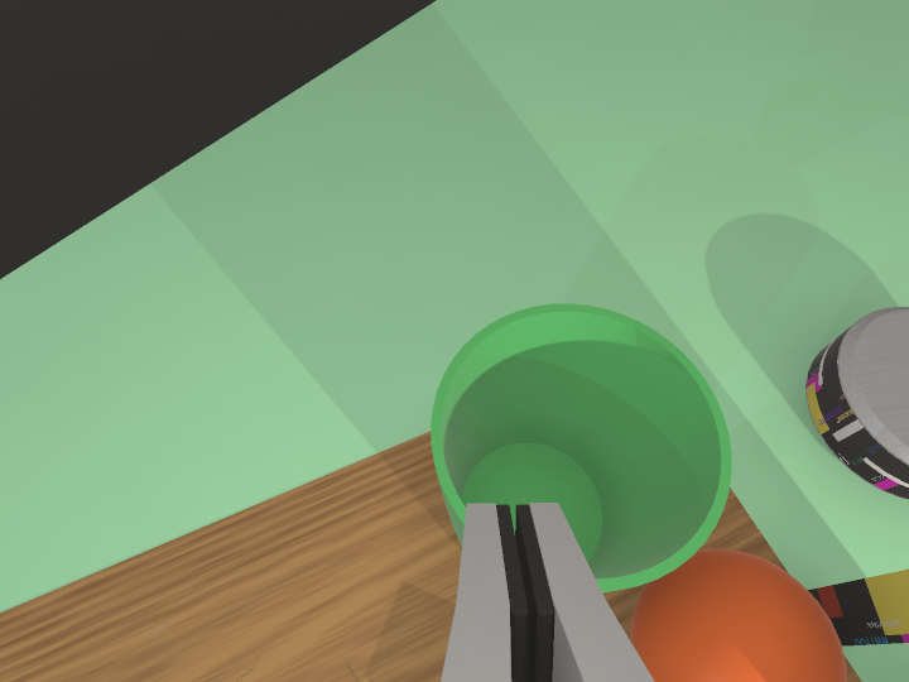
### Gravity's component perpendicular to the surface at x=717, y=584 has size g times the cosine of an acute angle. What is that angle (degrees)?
39

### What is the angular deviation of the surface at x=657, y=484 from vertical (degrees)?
5

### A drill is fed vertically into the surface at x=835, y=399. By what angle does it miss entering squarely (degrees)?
90

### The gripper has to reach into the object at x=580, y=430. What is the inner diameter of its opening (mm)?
78

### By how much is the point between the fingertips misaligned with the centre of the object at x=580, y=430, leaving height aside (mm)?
49

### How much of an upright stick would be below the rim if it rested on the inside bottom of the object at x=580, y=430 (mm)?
98

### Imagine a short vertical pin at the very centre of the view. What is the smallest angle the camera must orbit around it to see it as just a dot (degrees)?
29

